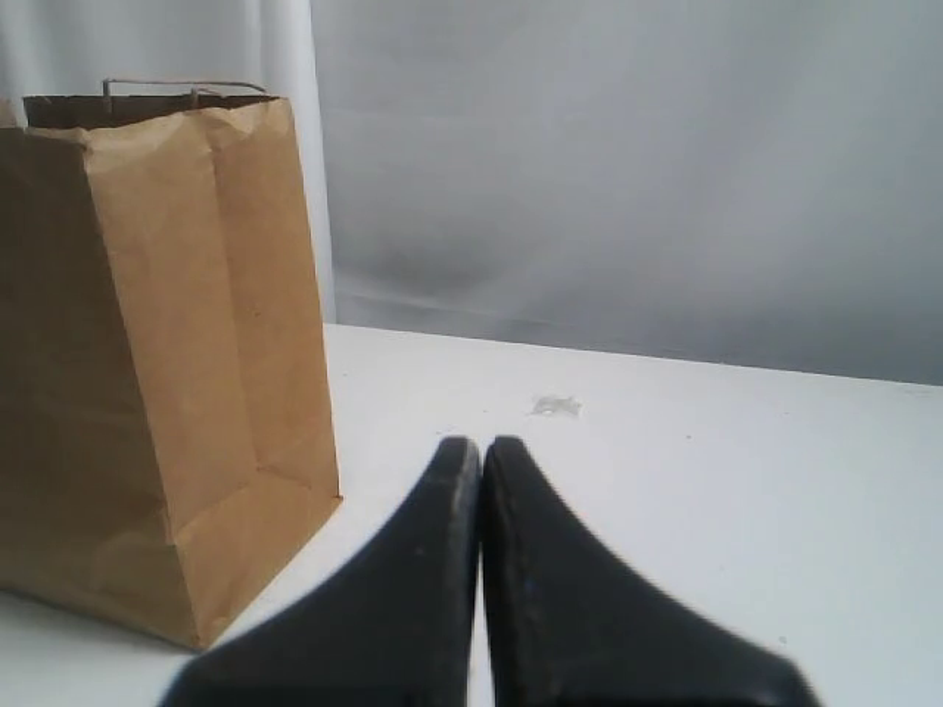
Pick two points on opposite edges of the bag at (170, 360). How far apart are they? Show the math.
Physical size ~ 31.0 cm
Endpoints: (170, 96), (170, 639)
Size in the image = 639 - 96 = 543 px
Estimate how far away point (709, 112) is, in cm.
71.8
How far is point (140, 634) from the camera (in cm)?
40.3
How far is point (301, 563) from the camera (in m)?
0.45
